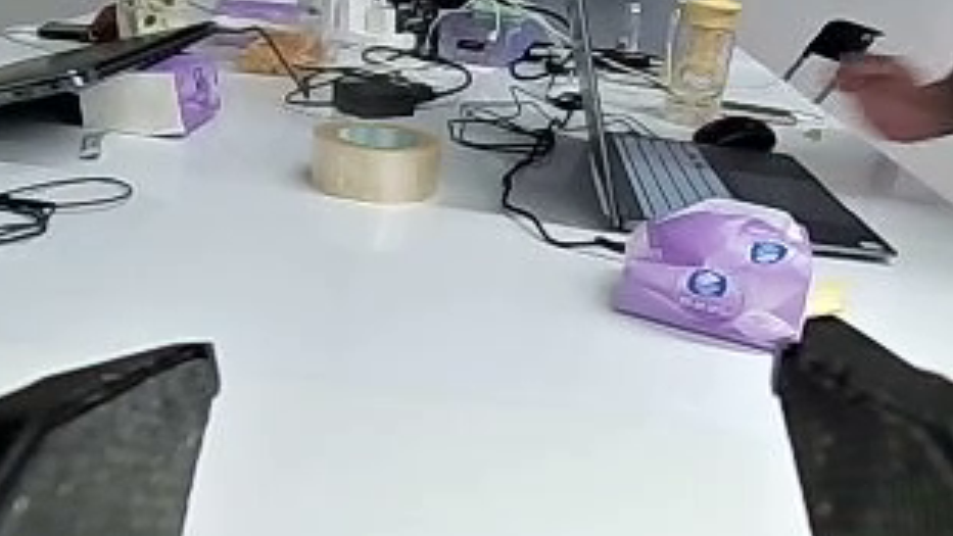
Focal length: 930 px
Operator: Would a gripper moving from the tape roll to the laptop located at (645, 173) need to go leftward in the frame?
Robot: no
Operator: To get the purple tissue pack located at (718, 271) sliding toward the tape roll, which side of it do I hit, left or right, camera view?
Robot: right
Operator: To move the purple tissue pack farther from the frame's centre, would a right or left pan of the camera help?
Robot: left
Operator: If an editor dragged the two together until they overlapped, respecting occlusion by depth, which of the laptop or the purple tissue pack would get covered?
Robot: the laptop
